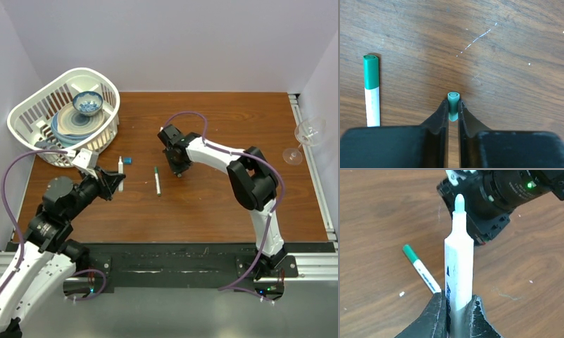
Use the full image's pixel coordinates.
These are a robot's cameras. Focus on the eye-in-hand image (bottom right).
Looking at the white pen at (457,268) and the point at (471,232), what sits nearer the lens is the white pen at (457,268).
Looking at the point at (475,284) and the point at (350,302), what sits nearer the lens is the point at (350,302).
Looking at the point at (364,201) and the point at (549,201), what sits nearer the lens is the point at (364,201).
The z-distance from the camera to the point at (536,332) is 42.0 centimetres.
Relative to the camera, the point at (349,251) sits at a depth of 40.5 centimetres.
